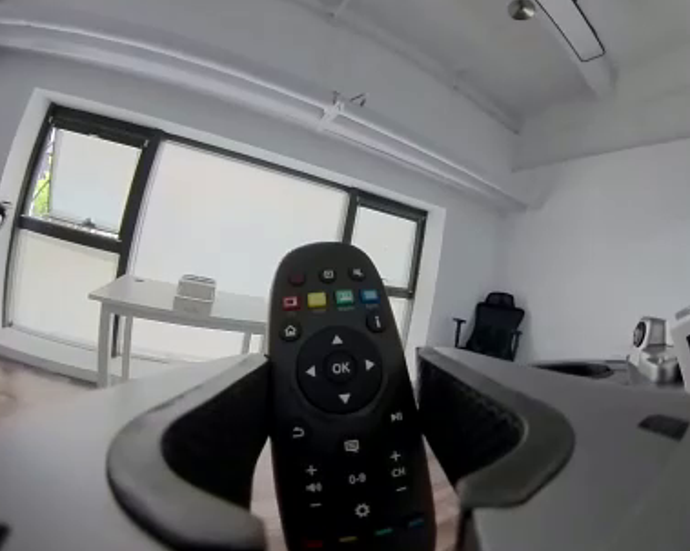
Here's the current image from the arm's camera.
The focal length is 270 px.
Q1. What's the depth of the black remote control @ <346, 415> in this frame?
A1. 10.8 cm.

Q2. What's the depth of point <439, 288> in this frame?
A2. 263.2 cm.

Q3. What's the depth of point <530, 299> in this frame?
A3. 264.7 cm.

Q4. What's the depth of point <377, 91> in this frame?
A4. 191.8 cm.

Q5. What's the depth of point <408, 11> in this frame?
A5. 163.6 cm.

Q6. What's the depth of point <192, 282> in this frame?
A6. 134.7 cm.

